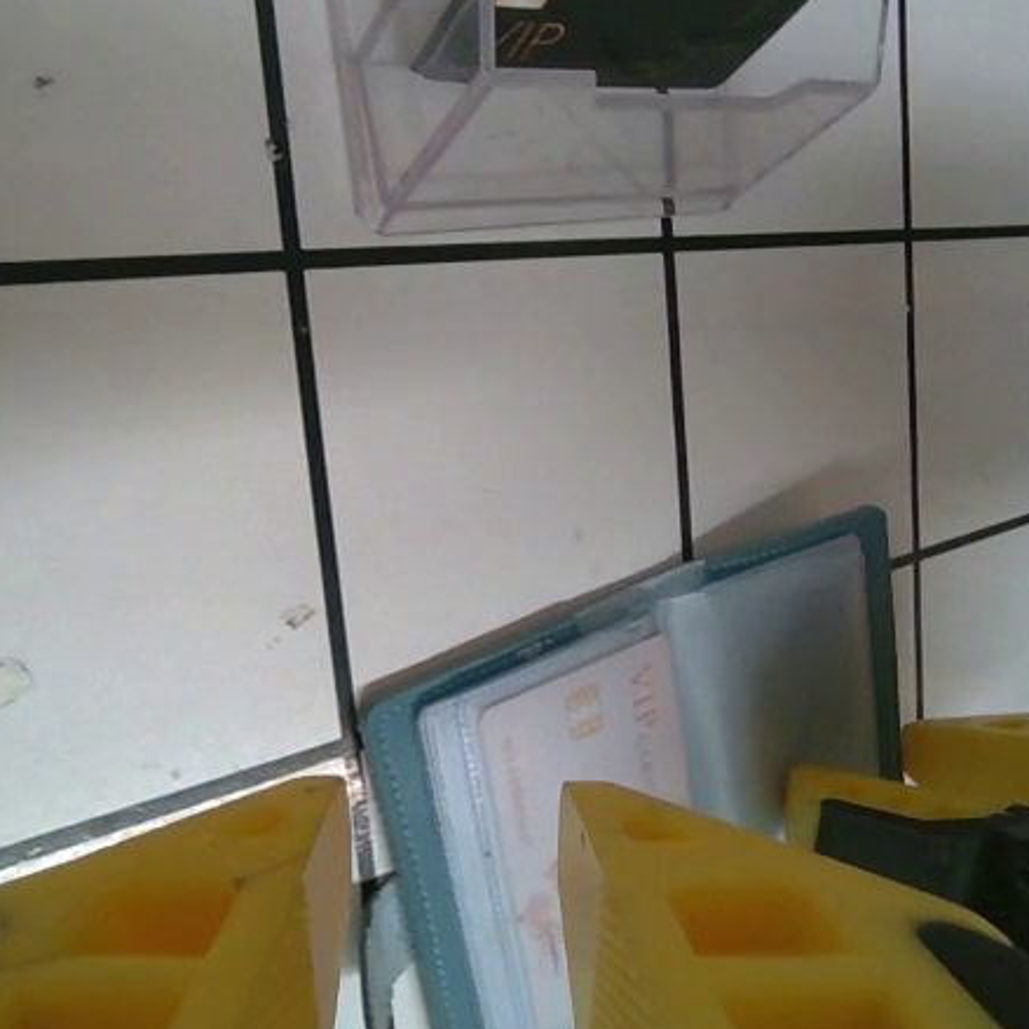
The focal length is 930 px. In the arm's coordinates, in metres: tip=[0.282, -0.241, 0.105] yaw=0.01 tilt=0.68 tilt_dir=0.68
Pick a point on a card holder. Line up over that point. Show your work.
Card holder: at (777, 631)
Spot straight below the gripper: (177, 641)
Offset right in the image ≈ 0.158 m
Offset up in the image ≈ -0.014 m
Image right, in the arm's axes = (cos(yaw), sin(yaw)) = (cos(0.01), sin(0.01)) = (1.000, 0.010)
Image up, in the arm's axes = (-sin(yaw), cos(yaw)) = (-0.010, 1.000)
Move = offset right * image right + offset up * image up = 0.158 * (1.000, 0.010) + (-0.014) * (-0.010, 1.000) = (0.158, -0.012) m
Target = tip + move = (0.282, -0.241) + (0.158, -0.012) = (0.440, -0.253) m
Distance to move = sqrt(0.158^2 + (-0.012)^2) = 0.158 m
Already lined up (within 0.02 m)? 0.158 >= 0.02, so no
